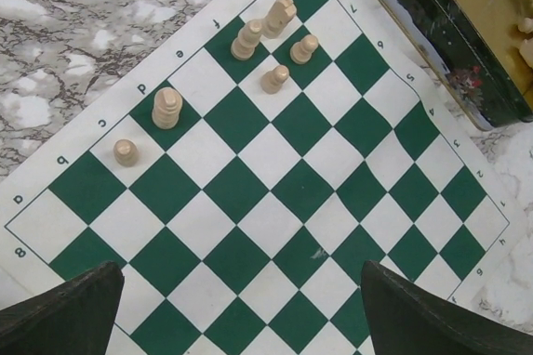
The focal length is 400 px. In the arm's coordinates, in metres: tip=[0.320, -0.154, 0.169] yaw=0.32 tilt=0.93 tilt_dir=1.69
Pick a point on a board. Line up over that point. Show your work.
Board: at (323, 177)
Spot straight below the gripper: (192, 250)
Error right in the image ≈ 0.102 m
Error up in the image ≈ 0.057 m
Image right, in the arm's axes = (cos(yaw), sin(yaw)) = (cos(0.32), sin(0.32)) = (0.949, 0.315)
Image up, in the arm's axes = (-sin(yaw), cos(yaw)) = (-0.315, 0.949)
Move = error right * image right + error up * image up = 0.102 * (0.949, 0.315) + 0.057 * (-0.315, 0.949) = (0.079, 0.086) m
New position = tip + move = (0.320, -0.154) + (0.079, 0.086) = (0.399, -0.068) m
Distance to move = sqrt(0.079^2 + 0.086^2) = 0.117 m
Lined up to begin with (within 0.02 m)? 0.117 >= 0.02, so no
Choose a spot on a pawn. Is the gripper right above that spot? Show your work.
Pawn: at (306, 46)
Spot straight below the gripper: (192, 250)
Error right in the image ≈ 0.078 m
Error up in the image ≈ 0.148 m
Image right, in the arm's axes = (cos(yaw), sin(yaw)) = (cos(0.32), sin(0.32)) = (0.949, 0.315)
Image up, in the arm's axes = (-sin(yaw), cos(yaw)) = (-0.315, 0.949)
Move = error right * image right + error up * image up = 0.078 * (0.949, 0.315) + 0.148 * (-0.315, 0.949) = (0.027, 0.165) m
New position = tip + move = (0.320, -0.154) + (0.027, 0.165) = (0.347, 0.011) m
Distance to move = sqrt(0.027^2 + 0.165^2) = 0.167 m
Lined up (within 0.02 m)? 0.167 >= 0.02, so no
